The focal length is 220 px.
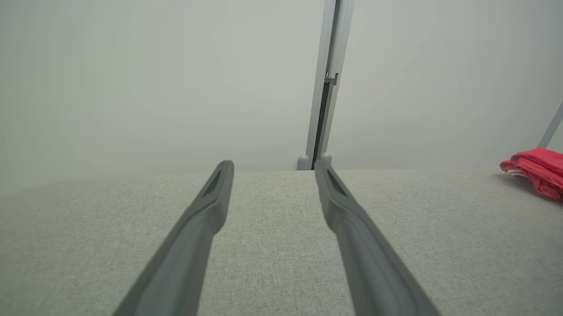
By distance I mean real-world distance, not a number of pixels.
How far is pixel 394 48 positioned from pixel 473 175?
428mm

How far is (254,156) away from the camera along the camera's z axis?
2.368ft

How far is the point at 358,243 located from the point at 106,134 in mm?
784

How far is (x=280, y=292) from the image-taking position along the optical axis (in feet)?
0.589

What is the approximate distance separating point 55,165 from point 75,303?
0.738m

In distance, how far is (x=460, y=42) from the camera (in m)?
0.631

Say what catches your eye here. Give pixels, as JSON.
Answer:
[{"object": "garment", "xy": [536, 171]}]

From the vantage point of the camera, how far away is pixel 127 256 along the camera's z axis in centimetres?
20.3

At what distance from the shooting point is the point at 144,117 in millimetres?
610

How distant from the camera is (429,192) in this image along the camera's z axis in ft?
1.120

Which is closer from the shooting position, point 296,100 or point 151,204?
point 151,204

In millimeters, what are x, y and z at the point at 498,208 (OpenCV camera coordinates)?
(328, 65, 304)

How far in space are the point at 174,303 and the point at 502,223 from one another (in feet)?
1.304

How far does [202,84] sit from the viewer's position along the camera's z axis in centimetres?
59.0

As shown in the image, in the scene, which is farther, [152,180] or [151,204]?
[152,180]

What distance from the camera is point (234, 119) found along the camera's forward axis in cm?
65.1

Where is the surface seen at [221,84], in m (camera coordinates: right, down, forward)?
(-0.168, -0.231, 0.596)
